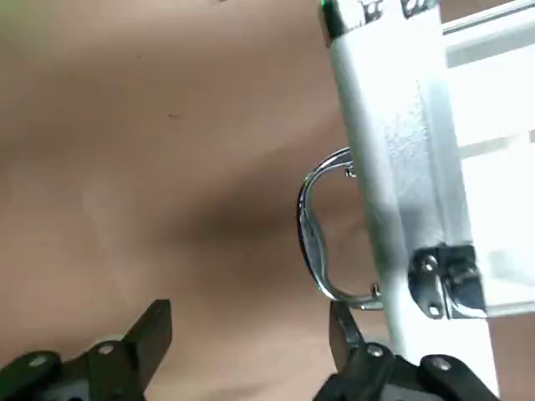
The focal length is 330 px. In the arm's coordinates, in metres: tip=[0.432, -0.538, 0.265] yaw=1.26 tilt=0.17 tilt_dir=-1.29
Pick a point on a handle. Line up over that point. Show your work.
Handle: pixel (328, 288)
Where the gripper would land: (295, 199)
Error right in the picture ≈ 0.040 m
Error up in the picture ≈ -0.028 m
Picture right, in the arm's axes = (cos(yaw), sin(yaw)) = (cos(1.26), sin(1.26)) = (0.306, 0.952)
Picture up, in the arm's axes = (-sin(yaw), cos(yaw)) = (-0.952, 0.306)
Move = error right × picture right + error up × picture up = 0.040 × (0.306, 0.952) + (-0.028) × (-0.952, 0.306) = (0.039, 0.030) m
Goal = tip + move = (0.432, -0.538) + (0.039, 0.030) = (0.471, -0.508) m
Distance to move = √(0.039² + 0.030²) = 0.049 m
Already lined up (within 0.02 m)? 0.049 ≥ 0.02, so no
